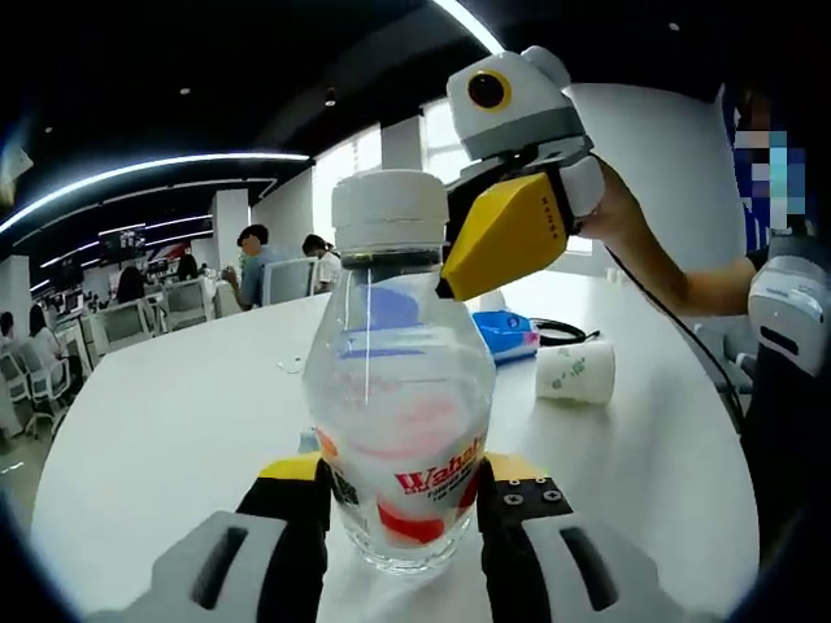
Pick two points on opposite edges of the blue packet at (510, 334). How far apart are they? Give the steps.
True size ≈ 7.7 cm
Edge pixels: (498, 310), (522, 358)
Size in pixels = √((522 - 498)² + (358 - 310)²) = 54 px
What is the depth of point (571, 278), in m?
1.27
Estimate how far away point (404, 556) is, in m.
0.09
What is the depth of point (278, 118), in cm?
245.6
